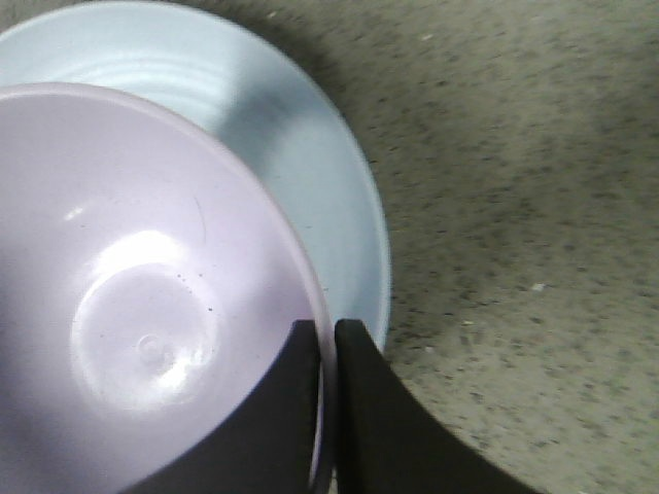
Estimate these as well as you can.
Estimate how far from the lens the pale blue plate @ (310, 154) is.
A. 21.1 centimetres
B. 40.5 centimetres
A.
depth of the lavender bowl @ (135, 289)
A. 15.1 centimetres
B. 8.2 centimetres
A.
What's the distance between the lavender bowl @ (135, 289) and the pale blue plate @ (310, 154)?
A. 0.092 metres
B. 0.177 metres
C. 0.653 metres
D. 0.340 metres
A.
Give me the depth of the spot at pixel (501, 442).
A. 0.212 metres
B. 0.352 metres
A.
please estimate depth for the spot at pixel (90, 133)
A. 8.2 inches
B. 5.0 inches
B.
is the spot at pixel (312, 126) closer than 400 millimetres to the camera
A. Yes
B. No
A.
